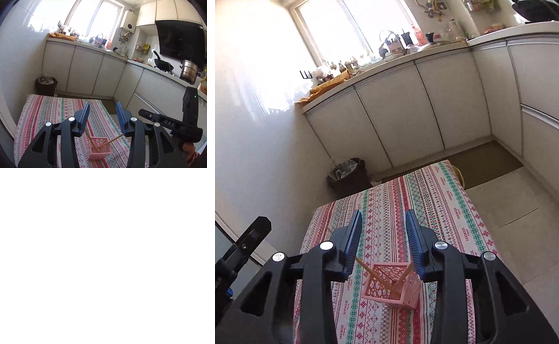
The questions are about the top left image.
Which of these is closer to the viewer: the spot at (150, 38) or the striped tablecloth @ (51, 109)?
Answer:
the striped tablecloth @ (51, 109)
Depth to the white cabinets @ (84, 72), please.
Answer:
roughly 41.2 inches
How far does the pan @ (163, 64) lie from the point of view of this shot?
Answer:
roughly 31.2 inches
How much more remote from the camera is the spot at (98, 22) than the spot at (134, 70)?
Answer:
roughly 12.0 inches
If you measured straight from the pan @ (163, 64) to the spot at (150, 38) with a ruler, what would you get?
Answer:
roughly 38.4 inches
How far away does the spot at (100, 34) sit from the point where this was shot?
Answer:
roughly 54.5 inches
